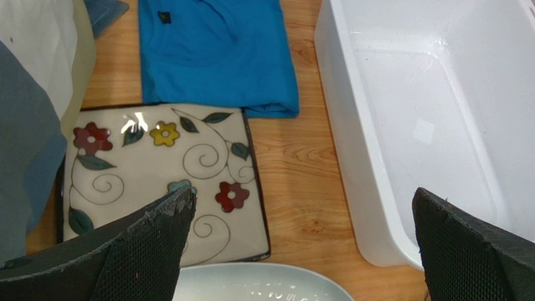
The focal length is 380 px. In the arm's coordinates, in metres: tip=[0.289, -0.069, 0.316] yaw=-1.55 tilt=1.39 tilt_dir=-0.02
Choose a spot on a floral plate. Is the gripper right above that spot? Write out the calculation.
Floral plate: at (155, 167)
Where the gripper would land: (239, 298)
Error right in the picture ≈ -0.114 m
Error up in the picture ≈ 0.142 m
Picture right, in the arm's axes = (cos(yaw), sin(yaw)) = (cos(-1.55), sin(-1.55)) = (0.021, -1.000)
Picture up, in the arm's axes = (-sin(yaw), cos(yaw)) = (1.000, 0.021)
Move = error right * picture right + error up * picture up = -0.114 * (0.021, -1.000) + 0.142 * (1.000, 0.021) = (0.140, 0.117) m
Goal = tip + move = (0.289, -0.069) + (0.140, 0.117) = (0.429, 0.048) m
Length of the move = sqrt(0.140^2 + 0.117^2) = 0.182 m
Lined up (within 0.02 m)? 0.182 >= 0.02, so no
